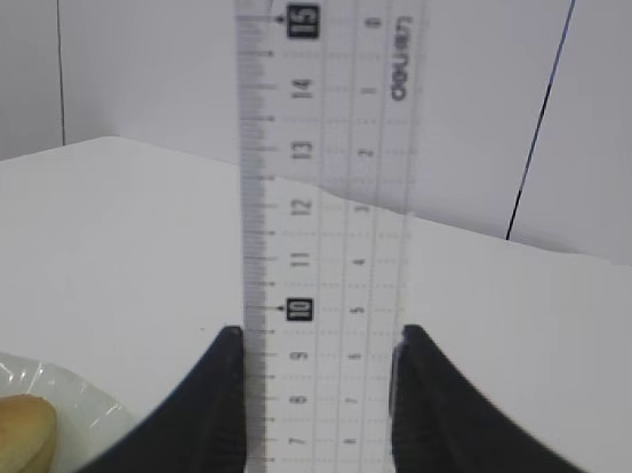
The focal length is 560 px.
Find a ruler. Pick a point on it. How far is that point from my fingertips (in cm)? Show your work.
Where the fingertips would meet: pixel (318, 340), depth ≈ 12.1 cm
Ruler: pixel (329, 57), depth ≈ 9.2 cm
Forward = object depth - fingertip depth = 9.2 - 12.1 = -2.9 cm
Right of the fingertips ≈ 0.2 cm
Down from the fingertips ≈ -5.3 cm
Straight-line distance = √(forward² + right² + down²) = √((-2.9)² + 0.2² + (-5.3)²) = 6.0 cm
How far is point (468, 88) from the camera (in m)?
0.745
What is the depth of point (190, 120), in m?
0.931
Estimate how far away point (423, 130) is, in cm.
78.7
